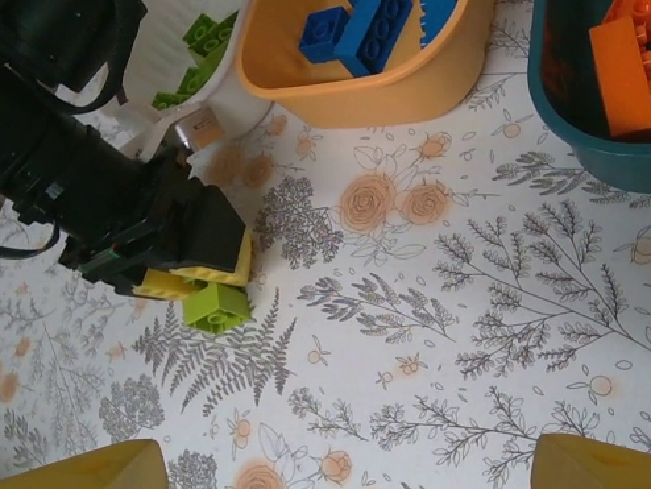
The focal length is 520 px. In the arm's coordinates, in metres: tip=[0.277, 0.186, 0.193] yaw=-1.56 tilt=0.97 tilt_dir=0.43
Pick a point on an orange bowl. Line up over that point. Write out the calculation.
Orange bowl: at (364, 94)
Going straight down, the gripper lands at: (545, 475)
Offset right in the picture: about -0.053 m
Offset up in the picture: about 0.201 m
Picture right, in the arm's axes = (cos(yaw), sin(yaw)) = (cos(-1.56), sin(-1.56)) = (0.011, -1.000)
Picture up, in the arm's axes = (-sin(yaw), cos(yaw)) = (1.000, 0.011)
Move = offset right * picture right + offset up * picture up = -0.053 * (0.011, -1.000) + 0.201 * (1.000, 0.011) = (0.200, 0.055) m
Target = tip + move = (0.277, 0.186) + (0.200, 0.055) = (0.477, 0.241) m
Distance to move = sqrt(0.200^2 + 0.055^2) = 0.207 m
Lined up before moving (within 0.02 m)? 0.207 >= 0.02, so no
